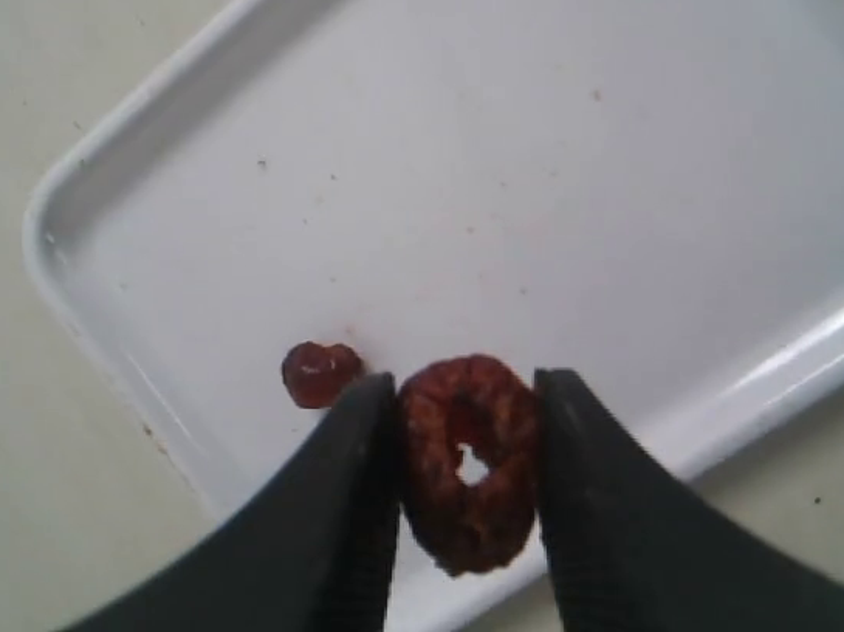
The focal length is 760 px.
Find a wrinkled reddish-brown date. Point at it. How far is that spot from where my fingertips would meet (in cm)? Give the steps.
Where the fingertips would meet: at (463, 428), depth ≈ 12.0 cm
Wrinkled reddish-brown date: at (466, 400), depth ≈ 11.0 cm
Forward = object depth - fingertip depth = 11.0 - 12.0 = -1.0 cm
Right of the fingertips ≈ 0.0 cm
Down from the fingertips ≈ -0.7 cm
Distance = sqrt(forward^2 + right^2 + down^2) = sqrt((-1.0)^2 + 0.0^2 + (-0.7)^2) = 1.2 cm
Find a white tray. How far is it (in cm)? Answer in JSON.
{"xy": [618, 135], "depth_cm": 22.2}
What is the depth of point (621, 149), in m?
0.222
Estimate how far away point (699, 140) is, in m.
0.218
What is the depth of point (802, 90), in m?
0.212
